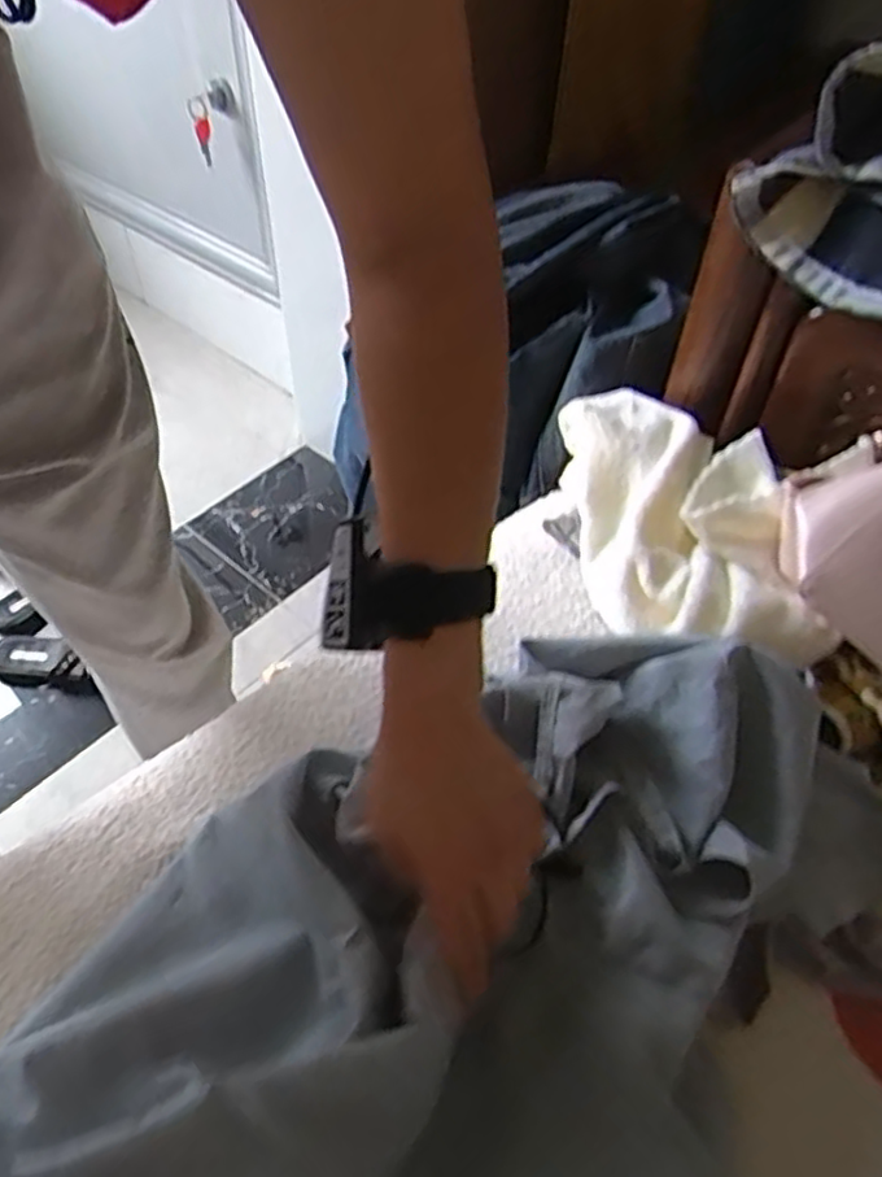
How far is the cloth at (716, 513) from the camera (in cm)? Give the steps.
Opposite edges: (562, 412), (835, 646)
Actual span ≈ 27.8 cm
Span in pixels = √((835 − 562)² + (646 − 412)²) = 360 px
Focal length ≈ 810 px
Distance from the camera = focal length × actual span / span in pixels = 810 × 27.8 / 360 = 62.5 cm
